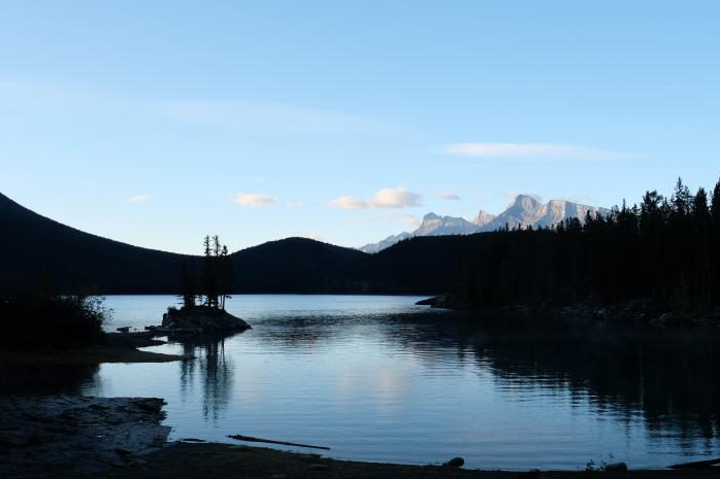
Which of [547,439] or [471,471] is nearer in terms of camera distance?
[471,471]

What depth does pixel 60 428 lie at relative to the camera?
29.4 meters

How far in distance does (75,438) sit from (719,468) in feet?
80.9

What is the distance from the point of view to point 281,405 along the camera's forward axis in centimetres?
4505

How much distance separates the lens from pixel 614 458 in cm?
2816

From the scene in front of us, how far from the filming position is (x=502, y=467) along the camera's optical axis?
1076 inches

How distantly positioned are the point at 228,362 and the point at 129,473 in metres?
48.6

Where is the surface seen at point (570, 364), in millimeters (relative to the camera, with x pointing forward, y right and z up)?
(63336, 19595, -11557)

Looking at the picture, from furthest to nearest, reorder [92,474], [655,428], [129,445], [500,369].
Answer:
1. [500,369]
2. [655,428]
3. [129,445]
4. [92,474]

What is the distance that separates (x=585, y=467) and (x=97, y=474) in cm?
1782

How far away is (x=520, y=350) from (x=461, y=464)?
53.1 meters

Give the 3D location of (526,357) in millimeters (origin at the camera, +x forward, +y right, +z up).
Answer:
(69623, 16947, -12025)

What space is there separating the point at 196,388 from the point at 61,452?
86.7ft

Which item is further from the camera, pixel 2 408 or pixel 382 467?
pixel 2 408

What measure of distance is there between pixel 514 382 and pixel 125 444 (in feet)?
104

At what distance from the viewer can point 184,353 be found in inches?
3140

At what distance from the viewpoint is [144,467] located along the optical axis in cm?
2467

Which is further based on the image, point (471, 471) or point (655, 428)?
point (655, 428)

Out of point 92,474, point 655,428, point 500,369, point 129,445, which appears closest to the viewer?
point 92,474

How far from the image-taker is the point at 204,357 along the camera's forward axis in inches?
2964

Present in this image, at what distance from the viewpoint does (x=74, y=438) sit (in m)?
28.2

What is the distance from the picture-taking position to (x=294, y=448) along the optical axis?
3138 cm

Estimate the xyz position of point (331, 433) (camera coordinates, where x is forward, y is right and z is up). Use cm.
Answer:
(3548, -143, -990)
